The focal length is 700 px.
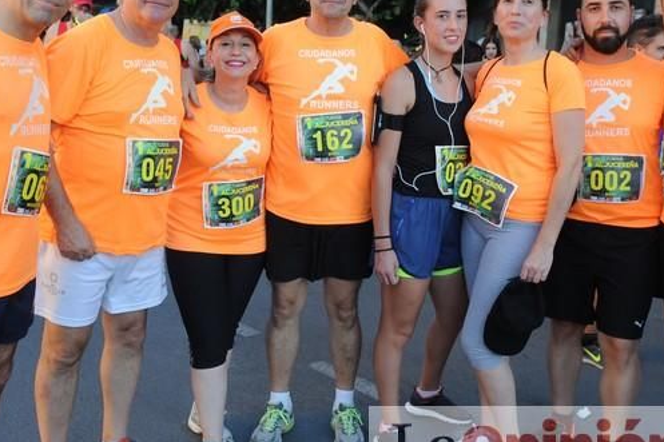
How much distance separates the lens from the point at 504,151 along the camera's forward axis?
108 inches

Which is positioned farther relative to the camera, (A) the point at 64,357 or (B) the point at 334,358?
(B) the point at 334,358

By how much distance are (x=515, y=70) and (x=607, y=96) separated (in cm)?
40

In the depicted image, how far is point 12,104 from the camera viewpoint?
2182mm

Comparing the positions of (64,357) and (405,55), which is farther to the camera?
(405,55)

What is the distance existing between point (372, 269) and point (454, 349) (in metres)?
1.47

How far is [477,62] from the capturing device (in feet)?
10.7

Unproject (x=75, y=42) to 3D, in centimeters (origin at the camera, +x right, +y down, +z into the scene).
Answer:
(-93, -65, 253)

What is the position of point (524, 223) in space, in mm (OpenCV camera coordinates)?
(766, 9, 2767)

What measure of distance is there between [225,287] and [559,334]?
58.5 inches

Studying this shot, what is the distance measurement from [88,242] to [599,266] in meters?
2.00

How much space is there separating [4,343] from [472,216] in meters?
1.81

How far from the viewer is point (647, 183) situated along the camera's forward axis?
2.75 meters

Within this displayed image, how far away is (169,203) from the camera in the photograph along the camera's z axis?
2.87 metres

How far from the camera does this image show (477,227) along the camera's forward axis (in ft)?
9.52

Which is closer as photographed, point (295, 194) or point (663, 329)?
point (295, 194)

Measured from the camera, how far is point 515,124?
8.84 feet

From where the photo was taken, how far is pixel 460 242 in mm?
3040

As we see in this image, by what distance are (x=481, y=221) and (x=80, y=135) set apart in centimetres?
160

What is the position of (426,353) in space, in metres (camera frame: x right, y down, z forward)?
(0.48, 0.66, 3.54)

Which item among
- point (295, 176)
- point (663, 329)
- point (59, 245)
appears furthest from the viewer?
point (663, 329)

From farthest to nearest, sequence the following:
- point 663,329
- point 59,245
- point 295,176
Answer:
1. point 663,329
2. point 295,176
3. point 59,245

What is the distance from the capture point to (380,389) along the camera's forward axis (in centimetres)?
328
